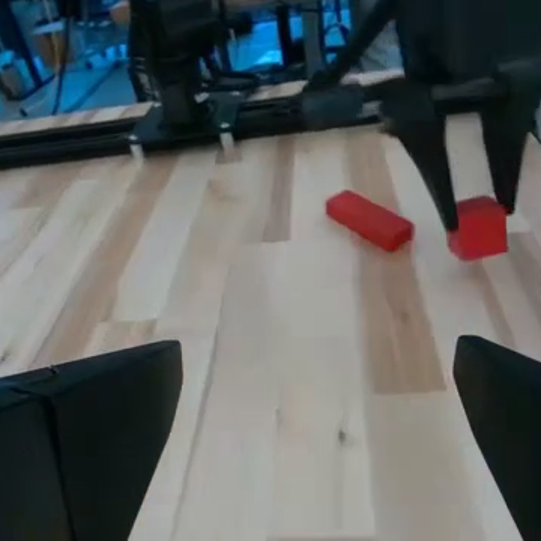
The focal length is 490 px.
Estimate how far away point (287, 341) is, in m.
0.30
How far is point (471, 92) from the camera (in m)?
0.28
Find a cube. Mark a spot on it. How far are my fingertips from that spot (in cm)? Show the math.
Where the fingertips would meet: at (316, 360), depth ≈ 11.0 cm
Cube: at (480, 230), depth ≈ 30.1 cm
Ahead = object depth - fingertip depth = 30.1 - 11.0 = 19.1 cm
Right of the fingertips ≈ 12.0 cm
Down from the fingertips ≈ -4.7 cm
Distance = sqrt(ahead^2 + right^2 + down^2) = sqrt(19.1^2 + 12.0^2 + (-4.7)^2) = 23.0 cm
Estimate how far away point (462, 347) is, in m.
0.10
